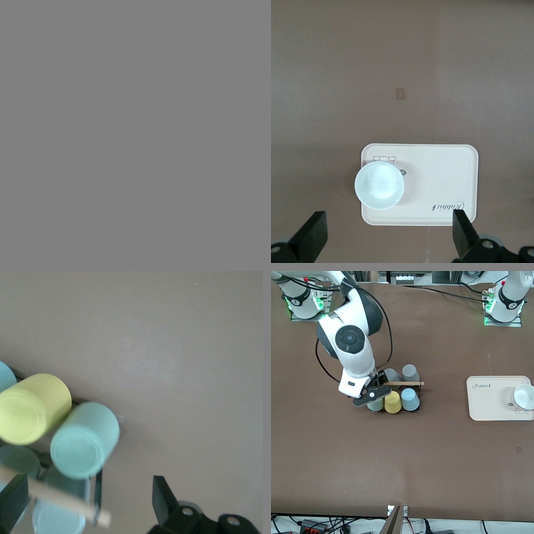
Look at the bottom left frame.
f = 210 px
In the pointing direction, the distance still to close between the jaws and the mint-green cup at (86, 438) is 5.6 cm.
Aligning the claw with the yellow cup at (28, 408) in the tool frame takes 6.5 cm left and 5.0 cm up.
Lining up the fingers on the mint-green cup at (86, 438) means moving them 0.9 cm left and 1.8 cm up.
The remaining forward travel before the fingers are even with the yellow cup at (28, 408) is 4.8 cm.
